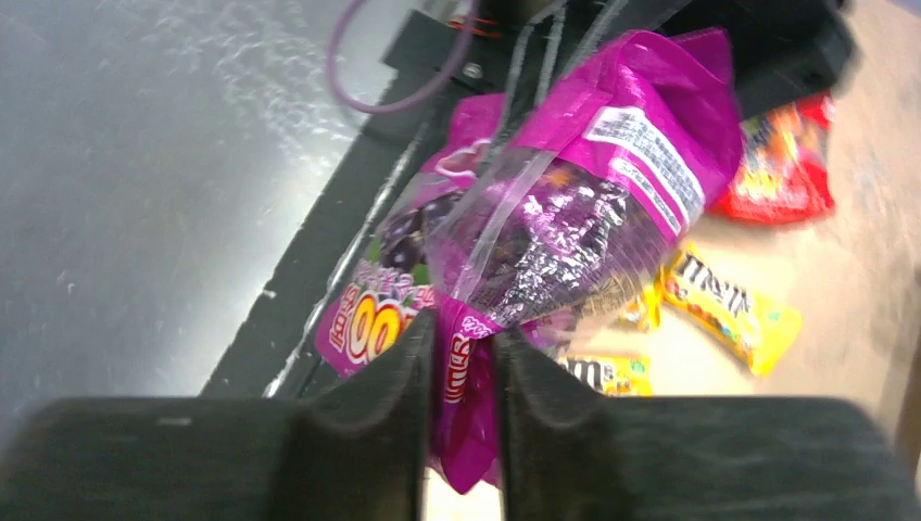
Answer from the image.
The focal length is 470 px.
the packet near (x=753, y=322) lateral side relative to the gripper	right
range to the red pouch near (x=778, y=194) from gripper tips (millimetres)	378
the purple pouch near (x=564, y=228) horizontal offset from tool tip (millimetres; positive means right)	+28
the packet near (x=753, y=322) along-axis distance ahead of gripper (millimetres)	142
